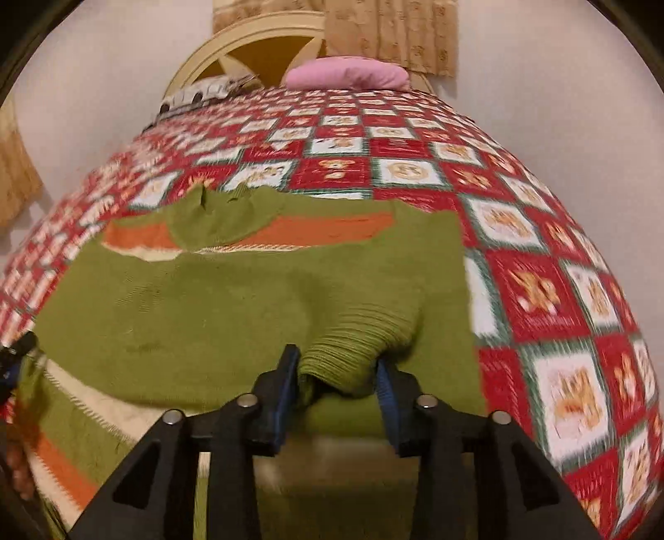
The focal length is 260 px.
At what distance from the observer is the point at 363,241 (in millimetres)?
192

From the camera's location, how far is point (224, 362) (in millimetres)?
128

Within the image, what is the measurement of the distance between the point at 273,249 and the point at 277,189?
0.353ft

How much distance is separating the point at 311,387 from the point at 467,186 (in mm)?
286

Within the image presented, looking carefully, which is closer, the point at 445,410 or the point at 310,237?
the point at 445,410

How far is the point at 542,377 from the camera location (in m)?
0.12

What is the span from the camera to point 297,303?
153mm

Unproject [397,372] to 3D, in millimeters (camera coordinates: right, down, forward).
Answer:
(25, 34, 96)

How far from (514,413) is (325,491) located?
0.11 metres

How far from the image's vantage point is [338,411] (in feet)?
0.36

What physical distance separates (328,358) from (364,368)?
1.6cm

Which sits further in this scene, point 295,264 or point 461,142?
point 461,142

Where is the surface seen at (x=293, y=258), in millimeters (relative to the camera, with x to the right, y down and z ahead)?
(-29, -21, 183)

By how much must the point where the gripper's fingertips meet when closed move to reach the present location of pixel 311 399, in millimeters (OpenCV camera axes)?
(-12, 16, -16)

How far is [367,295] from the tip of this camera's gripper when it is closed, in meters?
0.04

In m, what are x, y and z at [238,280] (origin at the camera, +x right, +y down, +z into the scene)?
(-0.066, -0.005, 0.169)

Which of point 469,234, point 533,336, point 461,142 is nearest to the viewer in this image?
point 533,336

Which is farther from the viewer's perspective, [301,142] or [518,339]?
[301,142]

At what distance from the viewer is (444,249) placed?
167 mm

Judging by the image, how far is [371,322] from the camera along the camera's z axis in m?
0.12

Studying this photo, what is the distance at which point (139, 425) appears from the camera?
10.1 centimetres

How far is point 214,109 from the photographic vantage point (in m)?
0.82

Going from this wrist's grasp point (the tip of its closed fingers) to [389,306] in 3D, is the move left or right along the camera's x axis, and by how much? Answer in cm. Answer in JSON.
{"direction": "right", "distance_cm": 2.6}

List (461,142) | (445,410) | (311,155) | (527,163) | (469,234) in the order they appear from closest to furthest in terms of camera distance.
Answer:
(445,410) → (469,234) → (311,155) → (461,142) → (527,163)

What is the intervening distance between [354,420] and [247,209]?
0.21 m

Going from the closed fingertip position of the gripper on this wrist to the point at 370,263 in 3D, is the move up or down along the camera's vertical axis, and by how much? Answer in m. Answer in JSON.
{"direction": "up", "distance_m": 0.053}

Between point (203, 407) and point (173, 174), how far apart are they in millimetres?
374
